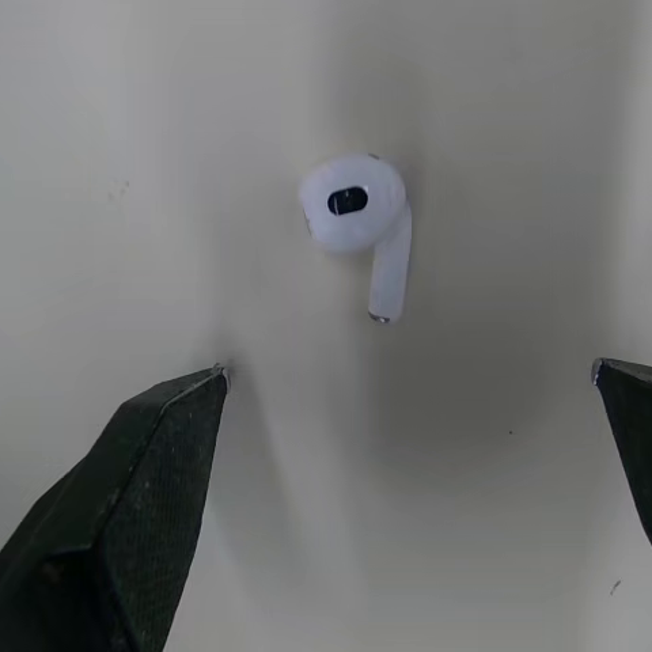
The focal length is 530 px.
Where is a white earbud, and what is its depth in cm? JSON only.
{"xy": [355, 196], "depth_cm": 9.3}
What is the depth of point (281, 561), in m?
0.134
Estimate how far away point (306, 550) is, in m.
0.133
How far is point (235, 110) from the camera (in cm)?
8.9
